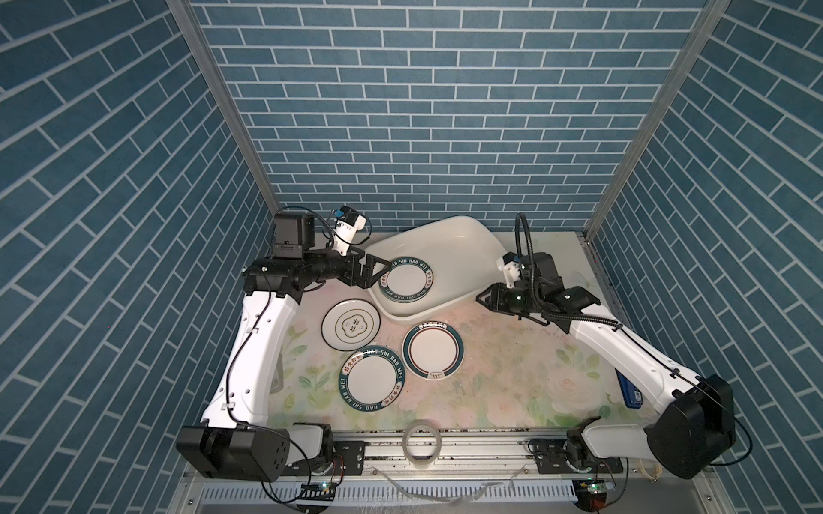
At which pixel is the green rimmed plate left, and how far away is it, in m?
(371, 378), 0.867 m
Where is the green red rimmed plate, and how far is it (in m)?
(432, 350), 0.926 m
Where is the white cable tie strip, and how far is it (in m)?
(455, 501), 0.699 m
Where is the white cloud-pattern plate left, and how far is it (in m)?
(348, 325), 0.975 m
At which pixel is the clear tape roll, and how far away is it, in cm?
(417, 463), 71.4 cm
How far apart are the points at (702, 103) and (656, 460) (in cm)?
80.7
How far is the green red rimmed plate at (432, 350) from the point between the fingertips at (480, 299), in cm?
23.3
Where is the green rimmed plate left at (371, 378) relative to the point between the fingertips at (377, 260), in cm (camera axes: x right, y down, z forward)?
-4.2, 32.3, 16.2
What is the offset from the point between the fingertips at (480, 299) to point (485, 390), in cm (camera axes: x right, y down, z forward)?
2.4, 25.6, 5.1
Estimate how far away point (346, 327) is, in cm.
97.4
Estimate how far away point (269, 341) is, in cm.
43.9
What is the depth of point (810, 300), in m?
0.551
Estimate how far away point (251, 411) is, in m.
0.393
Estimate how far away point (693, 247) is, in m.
0.787
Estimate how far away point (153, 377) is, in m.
0.648
